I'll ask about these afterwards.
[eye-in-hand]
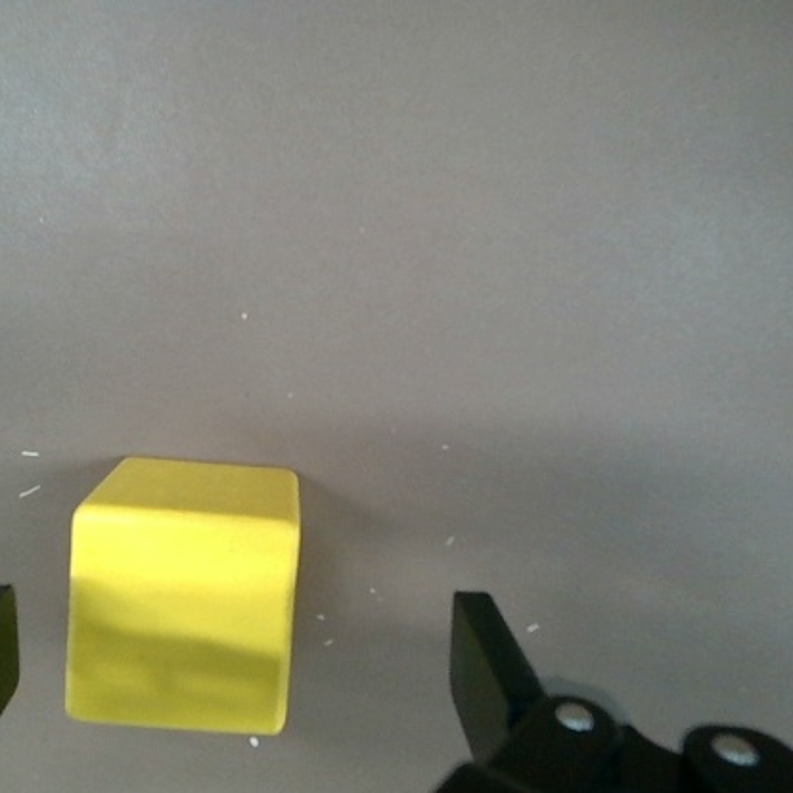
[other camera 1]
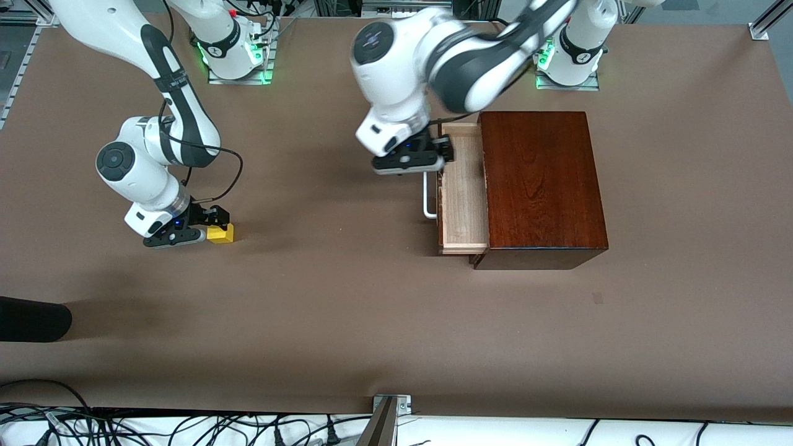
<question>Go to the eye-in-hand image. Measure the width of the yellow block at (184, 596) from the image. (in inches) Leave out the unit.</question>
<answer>1.9</answer>
